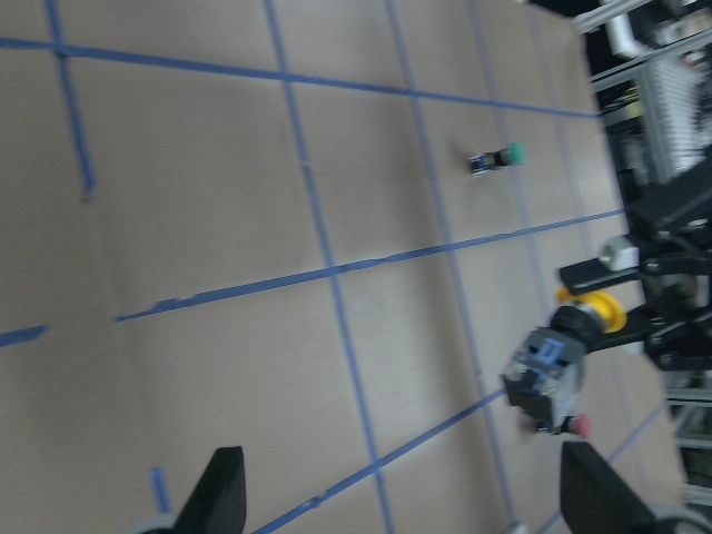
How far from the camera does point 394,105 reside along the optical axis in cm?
73.8

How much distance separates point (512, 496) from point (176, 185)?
67.2 cm

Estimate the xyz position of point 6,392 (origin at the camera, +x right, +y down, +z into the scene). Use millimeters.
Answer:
(-267, 93, 388)

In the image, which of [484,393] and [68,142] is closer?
[68,142]

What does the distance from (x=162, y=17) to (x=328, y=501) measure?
1.764 feet

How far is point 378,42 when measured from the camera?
73.3 cm

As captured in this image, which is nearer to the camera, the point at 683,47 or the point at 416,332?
the point at 416,332

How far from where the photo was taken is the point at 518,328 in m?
0.874

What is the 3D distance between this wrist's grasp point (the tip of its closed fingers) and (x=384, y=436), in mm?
502

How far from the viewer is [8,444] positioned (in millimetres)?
385

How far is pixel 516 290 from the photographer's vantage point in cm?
88.7

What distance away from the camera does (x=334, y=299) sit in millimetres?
615

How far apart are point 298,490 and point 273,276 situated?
229 millimetres

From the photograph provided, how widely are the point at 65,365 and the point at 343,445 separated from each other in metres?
0.309

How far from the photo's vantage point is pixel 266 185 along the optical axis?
22.48 inches

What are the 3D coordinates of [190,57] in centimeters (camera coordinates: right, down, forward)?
(-17.3, -21.8, 53.0)

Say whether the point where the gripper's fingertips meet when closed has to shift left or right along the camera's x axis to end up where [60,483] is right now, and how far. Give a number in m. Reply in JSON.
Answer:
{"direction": "left", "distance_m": 0.247}

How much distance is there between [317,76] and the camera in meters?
0.644

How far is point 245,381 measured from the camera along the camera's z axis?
0.523 metres

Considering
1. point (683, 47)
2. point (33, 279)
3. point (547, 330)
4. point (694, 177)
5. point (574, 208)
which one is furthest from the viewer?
point (683, 47)

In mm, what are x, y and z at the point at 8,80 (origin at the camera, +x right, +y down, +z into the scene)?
(-285, -153, 416)

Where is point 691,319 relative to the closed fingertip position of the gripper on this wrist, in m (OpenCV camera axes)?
(0.209, -0.024, 0.183)

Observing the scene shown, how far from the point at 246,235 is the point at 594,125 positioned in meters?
1.006

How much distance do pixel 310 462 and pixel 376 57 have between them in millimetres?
539

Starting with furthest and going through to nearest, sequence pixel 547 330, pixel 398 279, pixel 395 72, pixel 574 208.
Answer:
pixel 574 208 → pixel 395 72 → pixel 398 279 → pixel 547 330

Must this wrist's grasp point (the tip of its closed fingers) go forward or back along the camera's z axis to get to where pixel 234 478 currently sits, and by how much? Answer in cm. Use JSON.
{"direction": "back", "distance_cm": 2.7}

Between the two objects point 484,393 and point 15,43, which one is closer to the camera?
point 15,43
